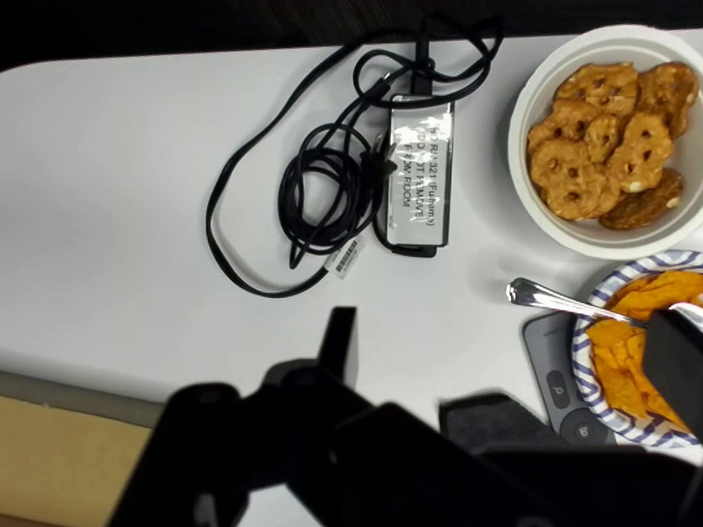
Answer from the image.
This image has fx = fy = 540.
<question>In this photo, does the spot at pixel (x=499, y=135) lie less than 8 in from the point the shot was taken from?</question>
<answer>Nope</answer>
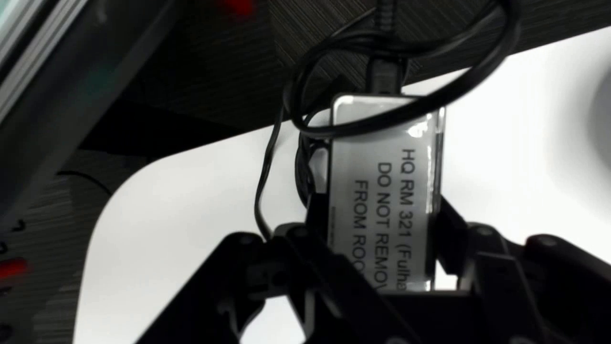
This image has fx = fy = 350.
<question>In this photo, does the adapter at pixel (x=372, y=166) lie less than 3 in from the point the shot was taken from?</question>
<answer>Nope</answer>
